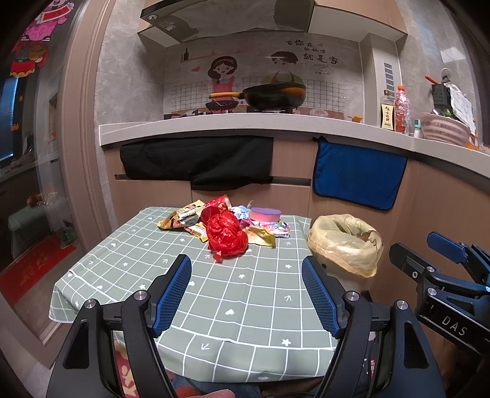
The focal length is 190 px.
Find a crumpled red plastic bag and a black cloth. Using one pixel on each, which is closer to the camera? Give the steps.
Crumpled red plastic bag: at (225, 234), depth ≈ 42.5 cm
Black cloth: at (195, 162), depth ≈ 63.6 cm
Depths: 42.5 < 63.6
Answer: crumpled red plastic bag
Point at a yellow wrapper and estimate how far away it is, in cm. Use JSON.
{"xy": [260, 236], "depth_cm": 49.4}
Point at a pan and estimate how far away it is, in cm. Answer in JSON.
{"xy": [272, 95], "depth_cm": 69.7}
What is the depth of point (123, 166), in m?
0.726
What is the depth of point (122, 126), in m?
0.789
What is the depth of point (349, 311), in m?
0.065
